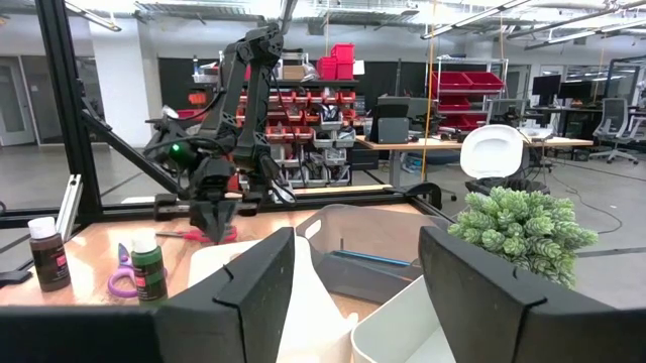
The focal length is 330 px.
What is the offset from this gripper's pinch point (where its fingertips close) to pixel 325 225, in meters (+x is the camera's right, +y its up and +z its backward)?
(-0.008, -0.051, -0.429)

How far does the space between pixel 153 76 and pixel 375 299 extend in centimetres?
507.9

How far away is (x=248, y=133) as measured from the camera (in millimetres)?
705

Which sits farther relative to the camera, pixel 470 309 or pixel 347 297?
pixel 347 297

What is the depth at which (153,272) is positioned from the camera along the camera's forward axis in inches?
15.60

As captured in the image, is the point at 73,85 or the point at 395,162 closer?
the point at 73,85

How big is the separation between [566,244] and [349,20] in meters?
4.866

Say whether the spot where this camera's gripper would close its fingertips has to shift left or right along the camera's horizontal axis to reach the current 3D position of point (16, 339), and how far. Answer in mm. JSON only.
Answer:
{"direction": "left", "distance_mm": 44}

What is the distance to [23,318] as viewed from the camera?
34mm

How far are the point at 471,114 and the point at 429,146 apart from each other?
259.2 cm

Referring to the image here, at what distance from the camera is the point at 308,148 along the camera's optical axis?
2363 mm

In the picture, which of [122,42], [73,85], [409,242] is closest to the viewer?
[409,242]

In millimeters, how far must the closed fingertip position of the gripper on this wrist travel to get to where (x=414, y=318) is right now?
257

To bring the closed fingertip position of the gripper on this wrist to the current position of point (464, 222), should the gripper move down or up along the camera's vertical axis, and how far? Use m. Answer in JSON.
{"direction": "down", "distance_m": 0.030}

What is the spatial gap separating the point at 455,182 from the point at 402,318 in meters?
3.807

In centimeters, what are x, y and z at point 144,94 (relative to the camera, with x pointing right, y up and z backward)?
(-251.4, 125.3, -453.1)

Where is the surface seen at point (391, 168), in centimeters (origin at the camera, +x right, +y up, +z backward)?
(56.3, 12.1, -272.1)

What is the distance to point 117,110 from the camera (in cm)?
453.2

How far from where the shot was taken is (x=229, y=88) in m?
0.642

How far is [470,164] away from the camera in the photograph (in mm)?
2078

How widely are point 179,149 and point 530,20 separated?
18.933 feet

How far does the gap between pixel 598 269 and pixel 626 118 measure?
4206mm

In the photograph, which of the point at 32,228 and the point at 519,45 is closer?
the point at 32,228

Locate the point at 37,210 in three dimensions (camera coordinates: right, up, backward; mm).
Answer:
(-623, -58, -699)

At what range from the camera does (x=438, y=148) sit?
225.8cm

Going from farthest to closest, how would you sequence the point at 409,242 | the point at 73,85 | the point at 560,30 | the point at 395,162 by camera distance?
the point at 560,30
the point at 395,162
the point at 73,85
the point at 409,242

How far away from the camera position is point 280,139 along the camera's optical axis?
2.274m
